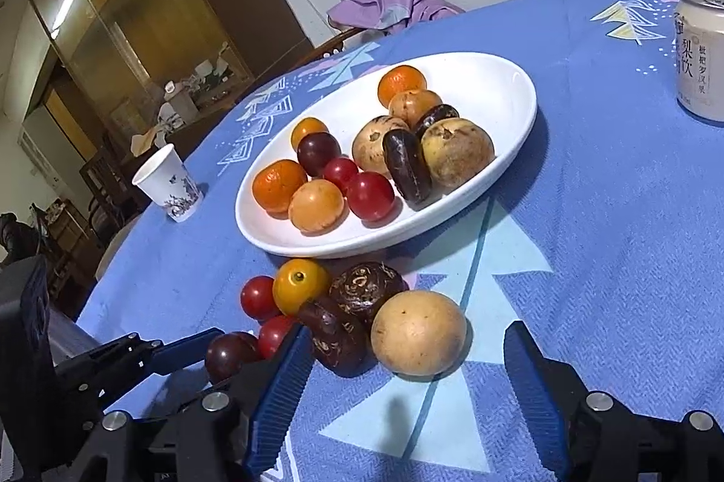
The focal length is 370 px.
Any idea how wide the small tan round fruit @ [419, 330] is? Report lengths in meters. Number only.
0.043
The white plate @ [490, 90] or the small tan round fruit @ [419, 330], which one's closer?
small tan round fruit
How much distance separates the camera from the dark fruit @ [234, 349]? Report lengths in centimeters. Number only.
18.2
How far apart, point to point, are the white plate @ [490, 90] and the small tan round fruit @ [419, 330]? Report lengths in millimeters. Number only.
222
